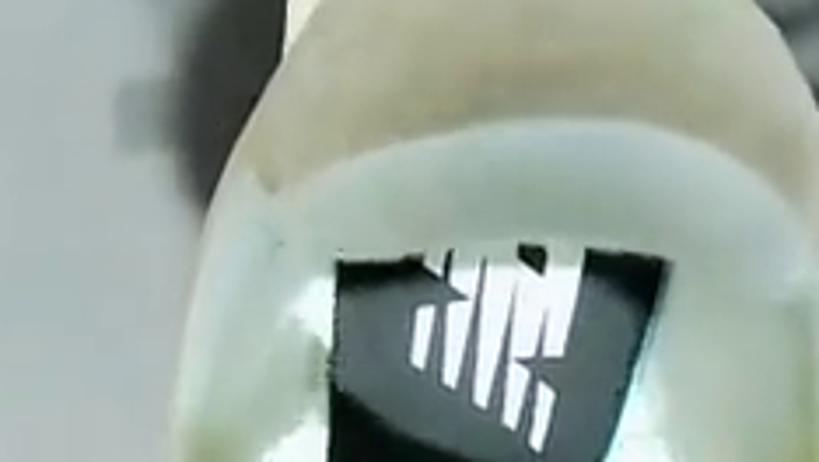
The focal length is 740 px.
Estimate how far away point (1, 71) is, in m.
0.149
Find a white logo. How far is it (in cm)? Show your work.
Position in the image: (505, 320)
Edges: (413, 321), (560, 354)
Span in pixels = √((560 − 413)² + (354 − 321)²) = 151 px
Physical span ≈ 2.7 cm
Depth = focal length × physical span / span in pixels = 740 × 2.7 / 151 = 13.2 cm
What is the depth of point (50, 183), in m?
0.158
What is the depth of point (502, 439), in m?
0.136
